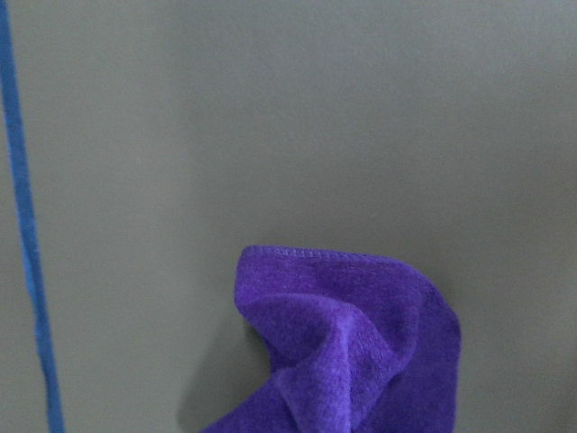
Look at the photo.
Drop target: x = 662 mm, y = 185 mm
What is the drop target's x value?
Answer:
662 mm
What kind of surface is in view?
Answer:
It is a plain, smooth grey surface, probably a tabletop.
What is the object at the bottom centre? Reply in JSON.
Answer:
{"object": "purple cloth"}
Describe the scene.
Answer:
A crumpled purple cloth with a stitched edge lies on a plain grey surface, partly cut off by the bottom of the picture. A thin blue strip runs down the left side. The image is dim and slightly blurry.
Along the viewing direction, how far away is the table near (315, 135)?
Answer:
Depth: 0.224m.
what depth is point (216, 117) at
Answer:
Roughly 0.229m.
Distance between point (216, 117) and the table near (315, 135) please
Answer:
About 0.055m apart.
